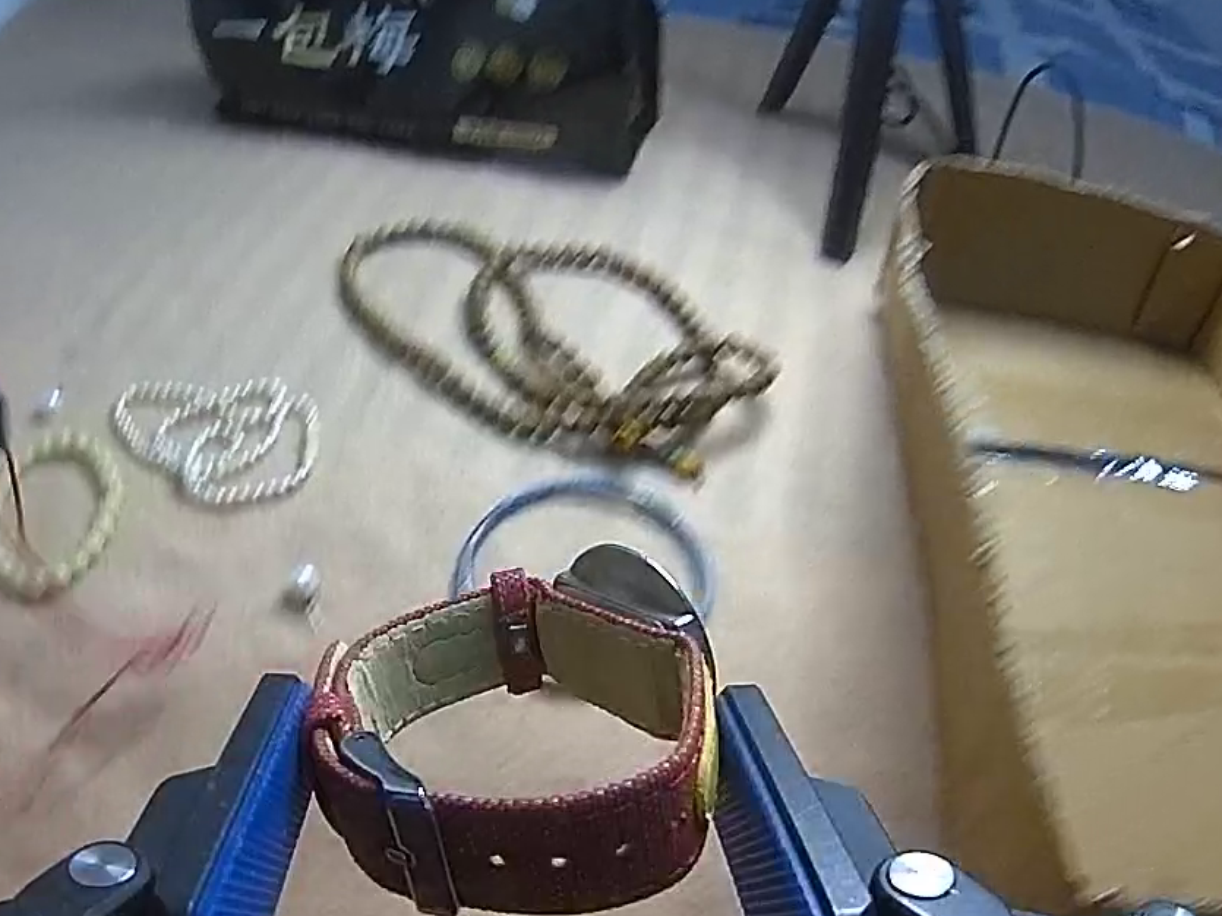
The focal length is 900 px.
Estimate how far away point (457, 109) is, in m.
0.399
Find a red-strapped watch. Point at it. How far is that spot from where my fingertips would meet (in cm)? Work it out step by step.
Where the fingertips would meet: pixel (506, 708), depth ≈ 12.9 cm
Red-strapped watch: pixel (611, 634), depth ≈ 12.3 cm
Ahead = object depth - fingertip depth = 12.3 - 12.9 = -0.6 cm
Right of the fingertips ≈ 1.4 cm
Down from the fingertips ≈ -1.2 cm
Total distance = √(ahead² + right² + down²) = √((-0.6)² + 1.4² + (-1.2)²) = 1.9 cm
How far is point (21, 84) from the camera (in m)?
0.519
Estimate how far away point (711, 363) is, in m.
0.309
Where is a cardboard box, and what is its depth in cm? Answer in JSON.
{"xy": [1205, 667], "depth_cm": 21.3}
